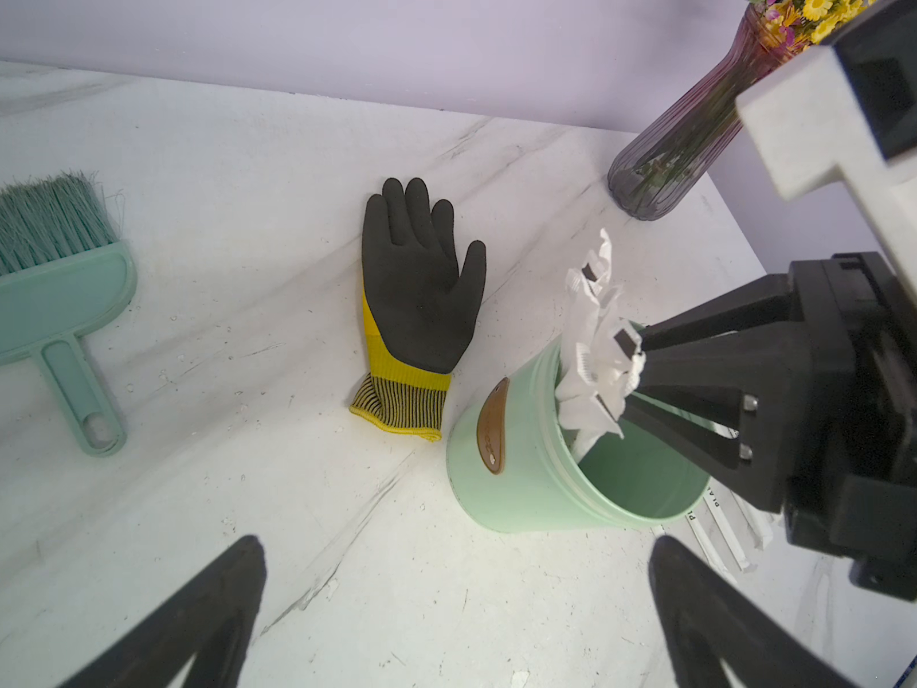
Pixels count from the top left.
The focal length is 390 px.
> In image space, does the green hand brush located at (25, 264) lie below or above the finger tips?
Above
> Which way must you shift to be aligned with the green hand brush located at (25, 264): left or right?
Left
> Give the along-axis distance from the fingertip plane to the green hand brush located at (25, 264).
18.9 centimetres
